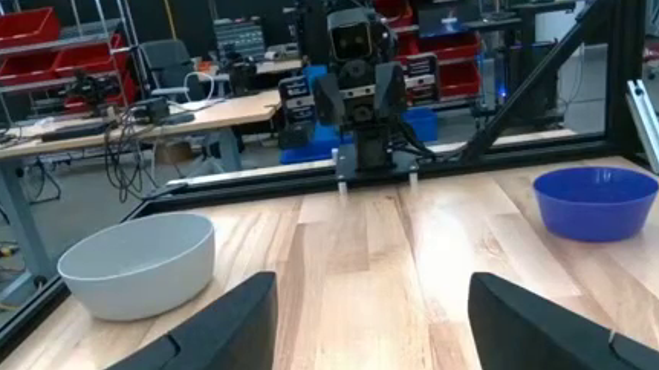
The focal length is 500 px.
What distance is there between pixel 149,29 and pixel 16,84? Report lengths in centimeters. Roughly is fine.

110 cm

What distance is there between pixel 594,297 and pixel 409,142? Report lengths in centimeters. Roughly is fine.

43 cm

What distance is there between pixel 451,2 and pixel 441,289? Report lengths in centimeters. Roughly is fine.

399 cm

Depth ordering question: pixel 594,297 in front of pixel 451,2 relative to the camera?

yes

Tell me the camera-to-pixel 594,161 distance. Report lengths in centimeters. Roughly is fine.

75 cm

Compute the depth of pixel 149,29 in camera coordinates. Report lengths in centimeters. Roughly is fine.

405 cm

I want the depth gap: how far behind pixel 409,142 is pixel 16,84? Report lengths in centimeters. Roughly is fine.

307 cm

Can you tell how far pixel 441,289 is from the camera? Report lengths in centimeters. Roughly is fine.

46 cm

